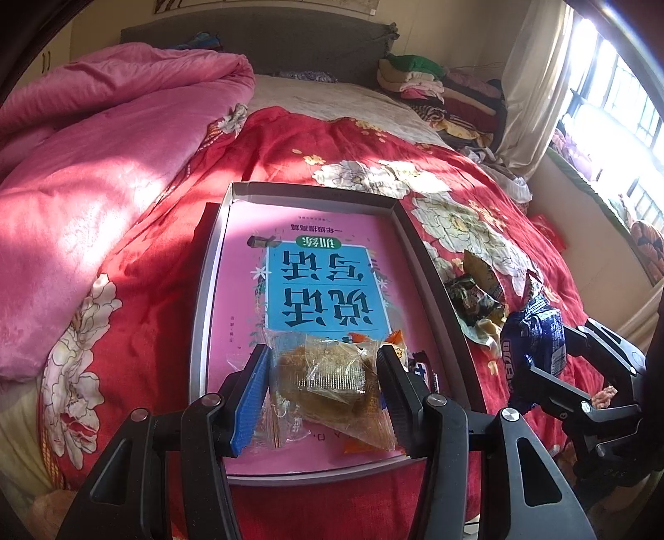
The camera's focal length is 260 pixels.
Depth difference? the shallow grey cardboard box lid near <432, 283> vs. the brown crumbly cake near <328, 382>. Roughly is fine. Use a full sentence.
The front-to-back separation from the brown crumbly cake near <328, 382> back to the shallow grey cardboard box lid near <432, 283> is 16 cm.
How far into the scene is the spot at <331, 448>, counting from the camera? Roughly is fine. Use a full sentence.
In camera coordinates, the spot at <331, 448> has a depth of 16 cm.
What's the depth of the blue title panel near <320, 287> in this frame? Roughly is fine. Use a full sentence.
The camera's distance to the blue title panel near <320, 287> comes out to 25 cm.
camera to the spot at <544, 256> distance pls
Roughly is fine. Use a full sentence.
The z-distance from the camera to the spot at <544, 256> is 39 cm.
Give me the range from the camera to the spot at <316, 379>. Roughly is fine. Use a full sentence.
The z-distance from the camera to the spot at <316, 379> is 10 cm.
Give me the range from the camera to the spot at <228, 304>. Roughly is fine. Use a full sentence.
The spot at <228, 304> lies at roughly 22 cm from the camera.
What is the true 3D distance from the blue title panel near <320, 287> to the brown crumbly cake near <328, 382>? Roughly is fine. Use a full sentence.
The distance of the blue title panel near <320, 287> from the brown crumbly cake near <328, 382> is about 15 cm.
